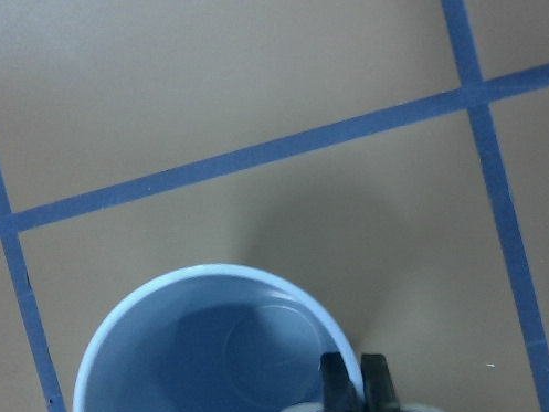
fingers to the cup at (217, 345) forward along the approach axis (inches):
2.5
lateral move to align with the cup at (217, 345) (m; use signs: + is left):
+0.057
